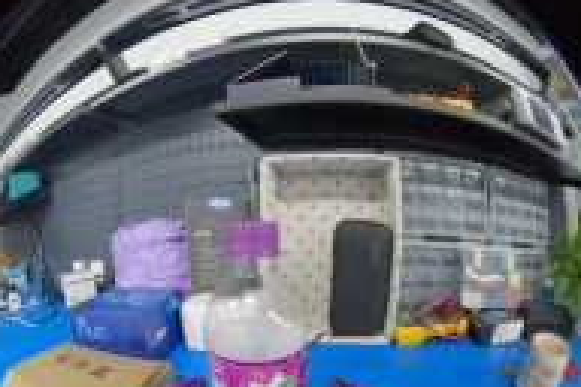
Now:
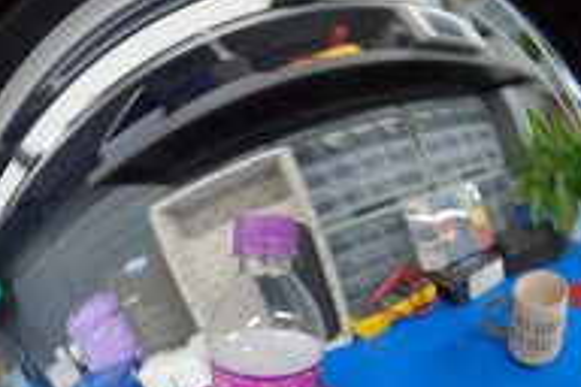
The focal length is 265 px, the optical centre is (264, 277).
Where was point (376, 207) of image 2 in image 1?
[442, 239]
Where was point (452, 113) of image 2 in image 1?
[522, 189]
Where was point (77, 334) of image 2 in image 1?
[120, 247]
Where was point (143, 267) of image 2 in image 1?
[228, 207]
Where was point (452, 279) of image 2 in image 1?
[482, 321]
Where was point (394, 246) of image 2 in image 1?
[445, 277]
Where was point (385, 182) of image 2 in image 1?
[455, 222]
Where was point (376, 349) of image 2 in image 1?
[409, 355]
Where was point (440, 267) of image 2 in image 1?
[475, 308]
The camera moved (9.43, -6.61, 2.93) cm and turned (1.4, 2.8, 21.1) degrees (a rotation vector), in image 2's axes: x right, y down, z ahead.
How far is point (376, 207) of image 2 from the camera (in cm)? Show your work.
Same point in image 1: (442, 239)
Lens distortion: too large to triangulate
Depth by eye ≈ 46.5 cm
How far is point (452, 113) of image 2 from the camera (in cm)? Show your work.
Same point in image 1: (522, 189)
Lens distortion: too large to triangulate
Depth by eye ≈ 38.1 cm
